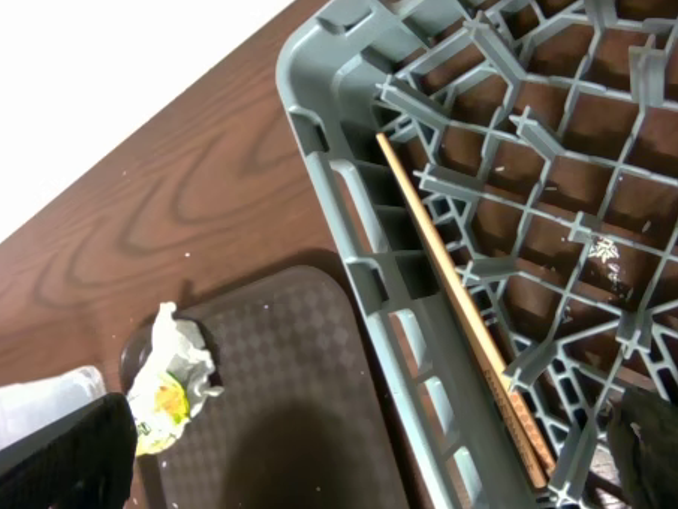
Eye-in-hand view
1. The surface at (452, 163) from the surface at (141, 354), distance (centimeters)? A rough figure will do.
38
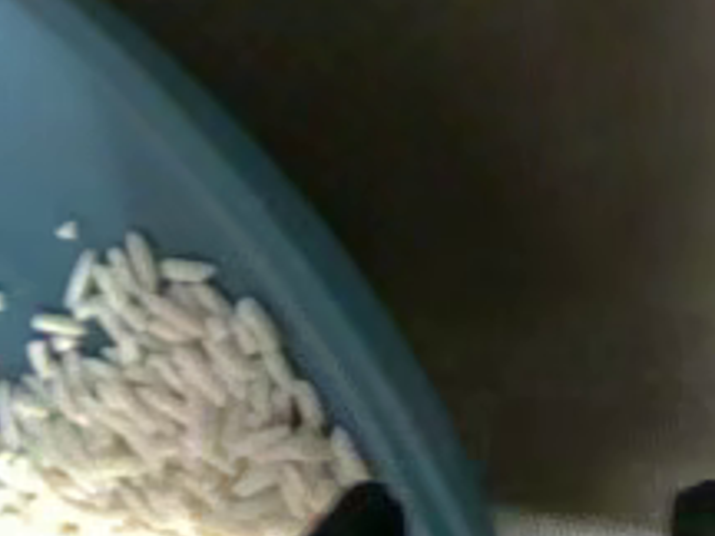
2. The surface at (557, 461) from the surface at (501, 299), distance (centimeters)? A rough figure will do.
2
